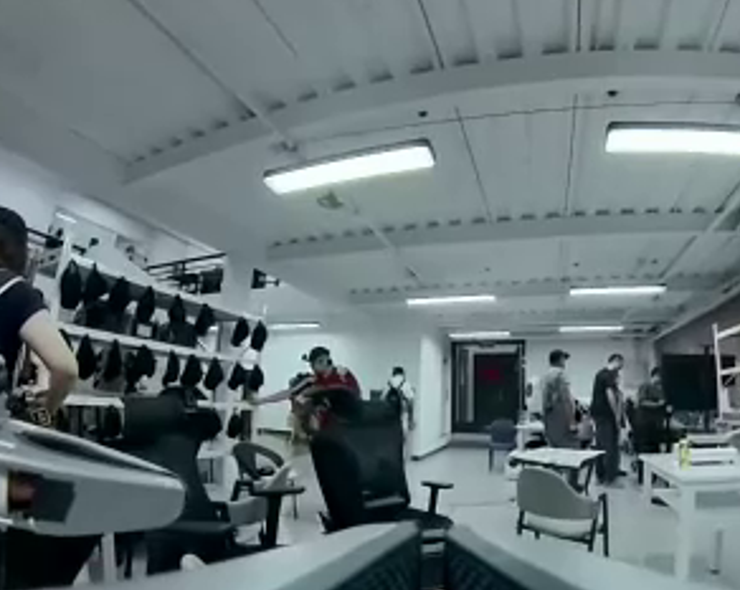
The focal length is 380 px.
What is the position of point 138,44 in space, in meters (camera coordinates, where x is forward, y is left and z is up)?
(1.864, 1.323, 1.401)

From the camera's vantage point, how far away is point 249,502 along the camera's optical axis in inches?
62.91

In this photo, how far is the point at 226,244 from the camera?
13.511 ft

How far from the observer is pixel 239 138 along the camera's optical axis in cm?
246.0

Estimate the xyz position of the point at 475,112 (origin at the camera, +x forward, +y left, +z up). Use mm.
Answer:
(2244, -623, 1156)

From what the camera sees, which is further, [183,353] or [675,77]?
[183,353]

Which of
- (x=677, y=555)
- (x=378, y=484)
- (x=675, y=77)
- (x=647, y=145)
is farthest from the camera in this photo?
(x=378, y=484)

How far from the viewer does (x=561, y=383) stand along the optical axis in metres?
3.73

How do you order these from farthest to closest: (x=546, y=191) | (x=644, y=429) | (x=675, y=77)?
1. (x=644, y=429)
2. (x=546, y=191)
3. (x=675, y=77)

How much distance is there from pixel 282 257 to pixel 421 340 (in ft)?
6.83

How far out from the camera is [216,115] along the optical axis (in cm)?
248.9

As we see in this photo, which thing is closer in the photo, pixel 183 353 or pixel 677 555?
pixel 677 555

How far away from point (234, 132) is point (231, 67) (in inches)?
19.40

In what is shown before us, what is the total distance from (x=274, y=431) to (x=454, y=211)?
4.63 metres

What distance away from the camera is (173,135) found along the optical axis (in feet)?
8.86

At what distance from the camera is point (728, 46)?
1274mm

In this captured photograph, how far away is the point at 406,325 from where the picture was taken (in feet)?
16.88

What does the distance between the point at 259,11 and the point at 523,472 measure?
267.8 centimetres

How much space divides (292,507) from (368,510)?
2126 mm

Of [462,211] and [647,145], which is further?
[462,211]

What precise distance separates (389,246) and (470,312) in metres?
1.69

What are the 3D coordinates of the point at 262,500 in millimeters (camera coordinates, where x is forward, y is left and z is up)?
(1622, 525, -932)

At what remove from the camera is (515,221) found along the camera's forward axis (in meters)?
3.48
